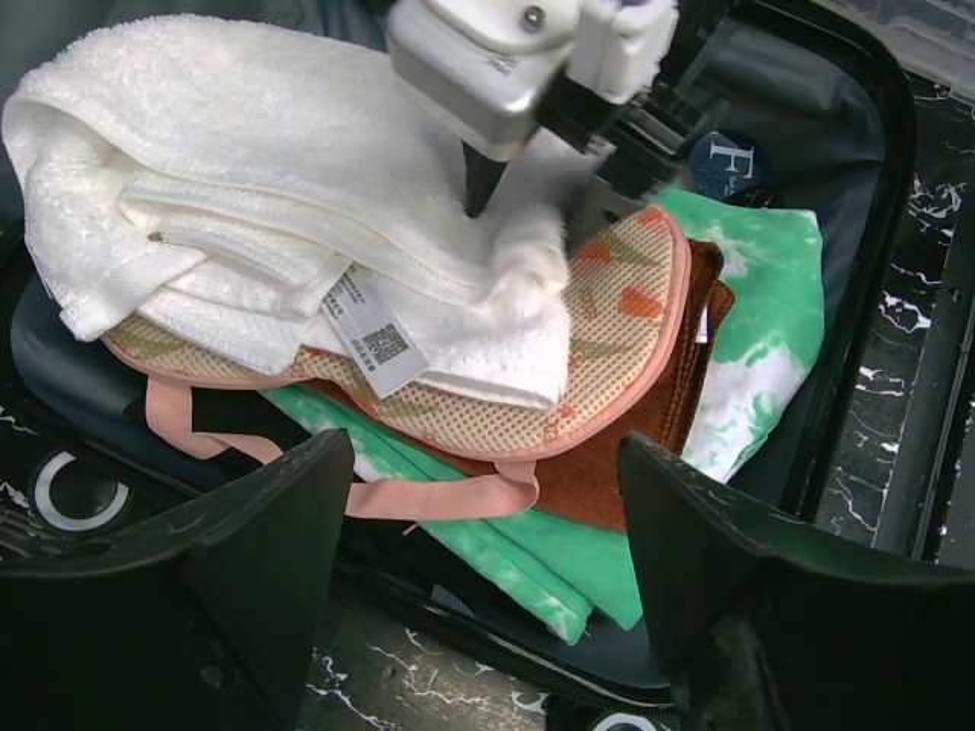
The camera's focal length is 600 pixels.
Of the wheel at pixel (76, 501) and the luggage at pixel (794, 76), the object closer to the gripper's fingertips is the wheel.
Since the wheel at pixel (76, 501) won't move, the brown cloth at pixel (576, 480) must go to the left in the image to meet it.
Sliding the brown cloth at pixel (576, 480) over to the luggage at pixel (794, 76) would move it in the image in this vertical direction: up.
